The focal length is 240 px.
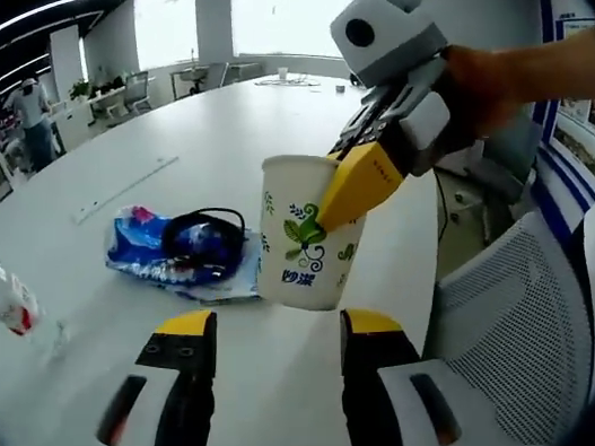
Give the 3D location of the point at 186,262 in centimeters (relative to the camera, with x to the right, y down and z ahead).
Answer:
(-11.7, 4.4, 23.3)

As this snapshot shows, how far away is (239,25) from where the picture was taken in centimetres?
202.6

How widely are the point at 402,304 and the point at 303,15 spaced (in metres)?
2.678

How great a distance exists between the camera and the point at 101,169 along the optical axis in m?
0.464

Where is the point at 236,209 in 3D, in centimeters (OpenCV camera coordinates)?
(-9.5, -2.1, 36.5)

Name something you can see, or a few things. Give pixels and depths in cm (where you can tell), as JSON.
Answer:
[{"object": "black cable coil", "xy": [207, 235]}, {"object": "blue snack packet", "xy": [142, 242], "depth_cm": 25.5}, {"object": "mesh chair", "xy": [526, 322]}, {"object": "white power strip", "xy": [124, 189], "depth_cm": 39.7}, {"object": "white table", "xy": [248, 131], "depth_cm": 62.6}, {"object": "white paper cup", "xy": [304, 239], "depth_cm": 12.1}]

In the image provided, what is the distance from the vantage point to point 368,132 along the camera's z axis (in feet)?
0.392

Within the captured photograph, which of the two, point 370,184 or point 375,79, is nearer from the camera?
point 370,184

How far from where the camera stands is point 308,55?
202.6 centimetres

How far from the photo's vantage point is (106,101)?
2.337 metres

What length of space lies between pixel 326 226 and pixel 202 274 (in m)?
0.180

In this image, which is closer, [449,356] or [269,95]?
[449,356]

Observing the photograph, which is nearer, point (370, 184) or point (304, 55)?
point (370, 184)

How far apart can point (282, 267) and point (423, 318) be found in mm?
208

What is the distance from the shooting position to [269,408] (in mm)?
163

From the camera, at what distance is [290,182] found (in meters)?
0.123

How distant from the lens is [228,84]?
199.3 cm

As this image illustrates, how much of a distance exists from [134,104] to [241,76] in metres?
1.281
